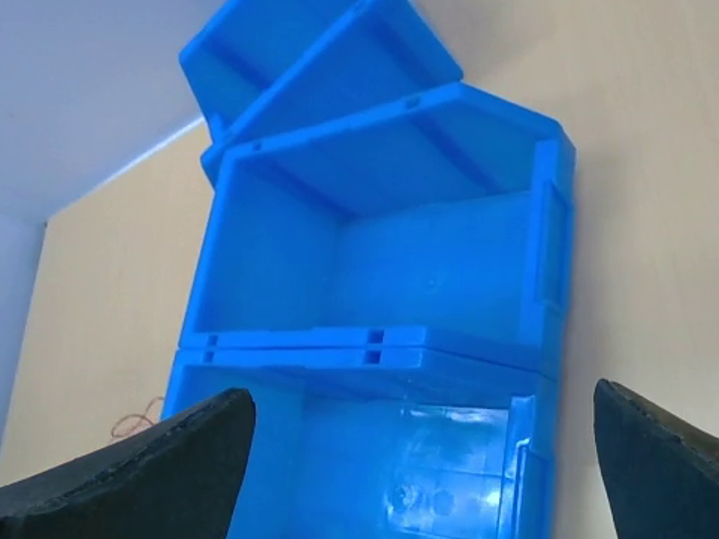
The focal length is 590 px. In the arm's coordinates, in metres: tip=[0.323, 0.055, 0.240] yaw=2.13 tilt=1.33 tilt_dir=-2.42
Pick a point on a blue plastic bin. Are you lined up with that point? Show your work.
Blue plastic bin: at (407, 221)
Going straight down, the gripper lands at: (654, 490)
Offset right in the picture: about -0.153 m
Offset up in the picture: about 0.213 m
Picture right, in the arm's axes = (cos(yaw), sin(yaw)) = (cos(2.13), sin(2.13)) = (-0.531, 0.848)
Picture up, in the arm's axes = (-sin(yaw), cos(yaw)) = (-0.848, -0.531)
Move = offset right * picture right + offset up * picture up = -0.153 * (-0.531, 0.848) + 0.213 * (-0.848, -0.531) = (-0.099, -0.243) m
Goal = tip + move = (0.323, 0.055) + (-0.099, -0.243) = (0.224, -0.188) m
Length of the move = sqrt((-0.099)^2 + (-0.243)^2) = 0.262 m
Lined up (within 0.02 m)? 0.262 >= 0.02, so no
